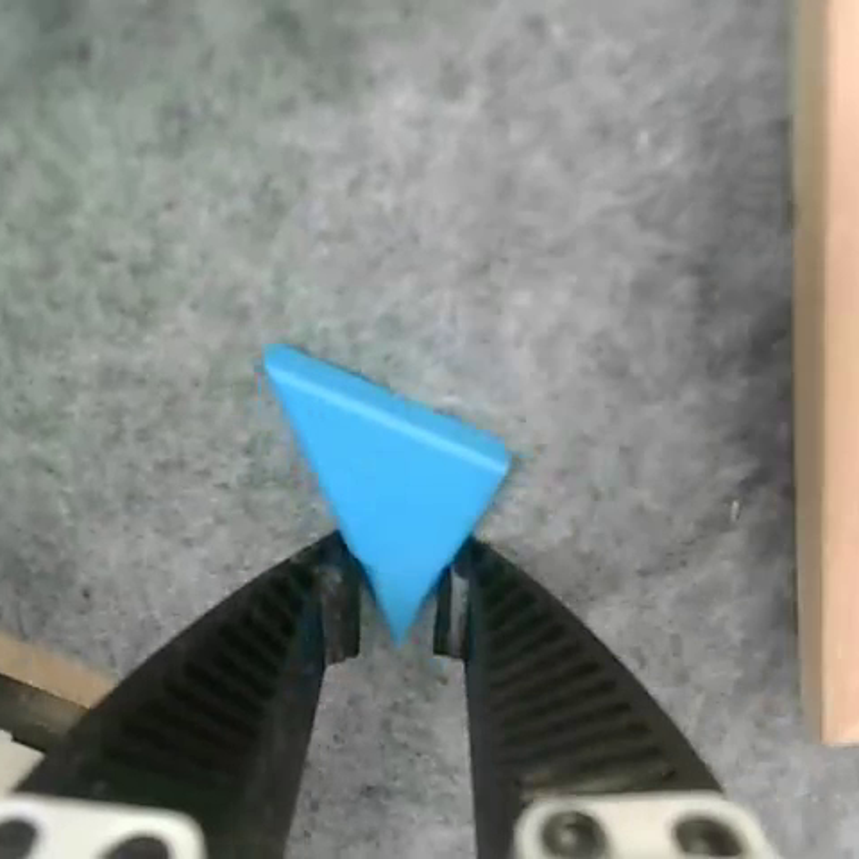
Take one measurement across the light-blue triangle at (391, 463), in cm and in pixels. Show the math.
Real size ~ 2.3 cm
Edge pixels: (325, 497), (470, 424)
Size in pixels = sqrt((470 - 325)**2 + (497 - 424)**2) = 162 px
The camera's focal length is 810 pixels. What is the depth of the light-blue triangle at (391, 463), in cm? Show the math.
Depth = focal length * real size / size in pixels = 810 * 2.3 / 162 = 11.5 cm
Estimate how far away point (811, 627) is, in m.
0.122
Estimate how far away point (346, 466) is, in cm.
11.0
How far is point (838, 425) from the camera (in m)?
0.103
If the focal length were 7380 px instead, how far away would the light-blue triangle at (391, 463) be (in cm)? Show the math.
Depth = focal length * real size / size in pixels = 7380 * 2.3 / 162 = 104.8 cm
